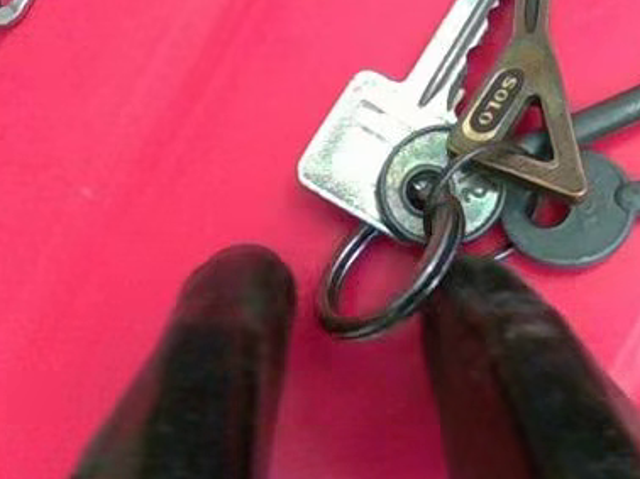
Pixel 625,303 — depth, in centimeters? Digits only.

9.6

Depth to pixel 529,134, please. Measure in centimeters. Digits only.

10.0

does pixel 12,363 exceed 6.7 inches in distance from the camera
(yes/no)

No.

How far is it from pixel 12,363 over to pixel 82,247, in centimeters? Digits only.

2.6

